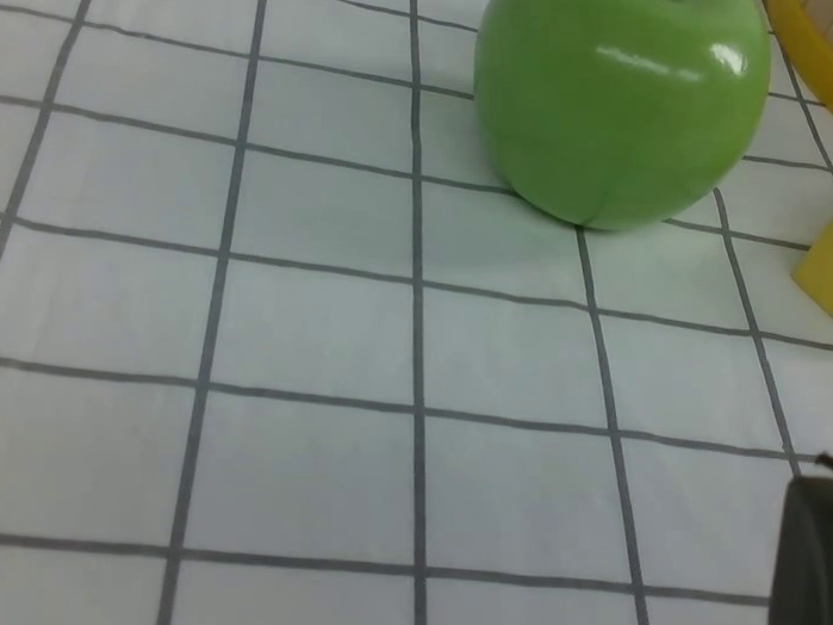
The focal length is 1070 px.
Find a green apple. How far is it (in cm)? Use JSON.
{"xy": [622, 36], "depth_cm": 26.3}
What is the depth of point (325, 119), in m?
0.305
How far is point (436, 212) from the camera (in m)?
0.292
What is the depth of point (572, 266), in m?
0.293
